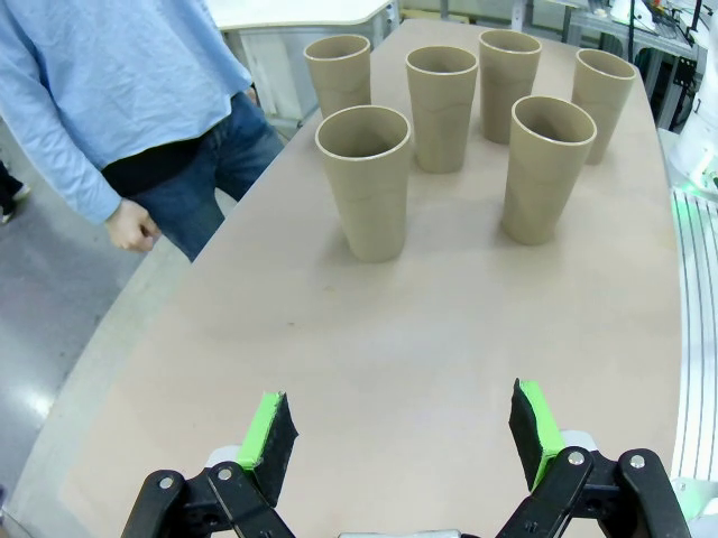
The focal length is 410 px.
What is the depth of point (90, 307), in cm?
173.1
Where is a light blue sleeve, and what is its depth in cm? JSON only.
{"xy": [28, 111], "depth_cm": 42.5}
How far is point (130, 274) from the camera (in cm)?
181.5
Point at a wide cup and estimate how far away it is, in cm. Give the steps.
Pixel: (362, 140)
Endpoints: (333, 194), (407, 172)
Apparent span = √((407 - 333)² + (194 - 172)²) = 77 px
Actual span ≈ 7.3 cm
Depth = focal length × actual span / apparent span = 410 × 7.3 / 77 = 38.9 cm
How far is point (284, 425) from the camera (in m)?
0.131
